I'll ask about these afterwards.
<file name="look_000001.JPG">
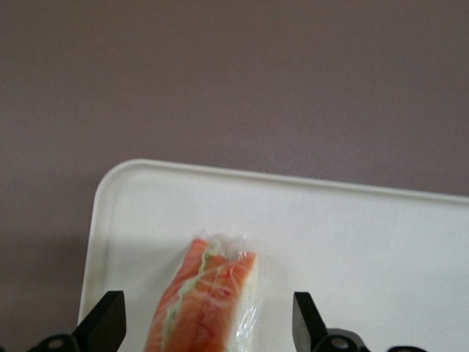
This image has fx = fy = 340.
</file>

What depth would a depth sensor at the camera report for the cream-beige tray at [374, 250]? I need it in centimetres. about 26.4 cm
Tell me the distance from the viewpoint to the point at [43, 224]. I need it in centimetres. about 26.1 cm
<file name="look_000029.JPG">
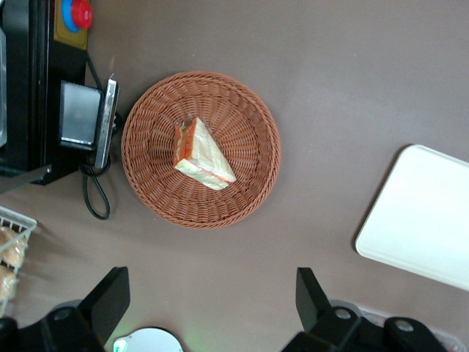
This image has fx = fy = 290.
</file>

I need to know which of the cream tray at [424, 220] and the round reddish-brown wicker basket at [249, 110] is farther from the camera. the cream tray
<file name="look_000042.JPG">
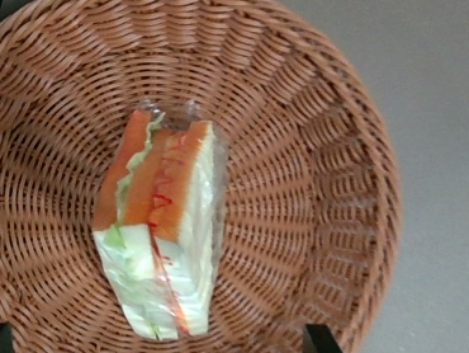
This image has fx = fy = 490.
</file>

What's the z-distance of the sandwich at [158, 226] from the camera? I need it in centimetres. about 21.0 cm
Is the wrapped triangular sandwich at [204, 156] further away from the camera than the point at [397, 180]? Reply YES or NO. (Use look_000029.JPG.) NO
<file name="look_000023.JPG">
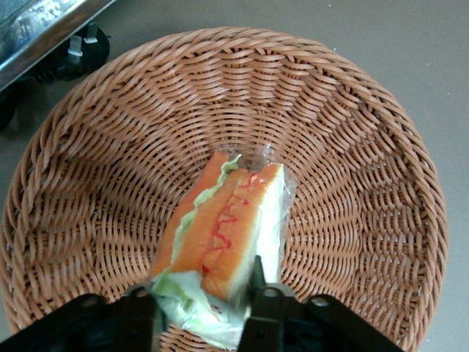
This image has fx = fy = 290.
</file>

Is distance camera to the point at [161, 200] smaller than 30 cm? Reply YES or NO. YES
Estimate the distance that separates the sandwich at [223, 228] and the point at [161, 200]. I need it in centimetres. about 9.1 cm
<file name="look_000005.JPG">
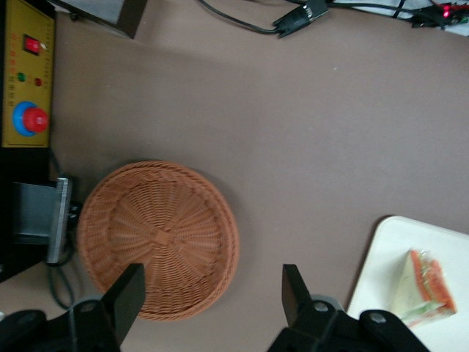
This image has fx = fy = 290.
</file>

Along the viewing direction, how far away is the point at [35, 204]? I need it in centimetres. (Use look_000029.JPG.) about 60.1 cm
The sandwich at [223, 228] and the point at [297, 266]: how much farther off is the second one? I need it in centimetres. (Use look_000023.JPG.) about 9.2 cm
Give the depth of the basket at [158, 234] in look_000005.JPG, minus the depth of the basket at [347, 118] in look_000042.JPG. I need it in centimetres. 23.5 cm
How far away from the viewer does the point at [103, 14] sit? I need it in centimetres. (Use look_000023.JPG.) about 21.4 cm
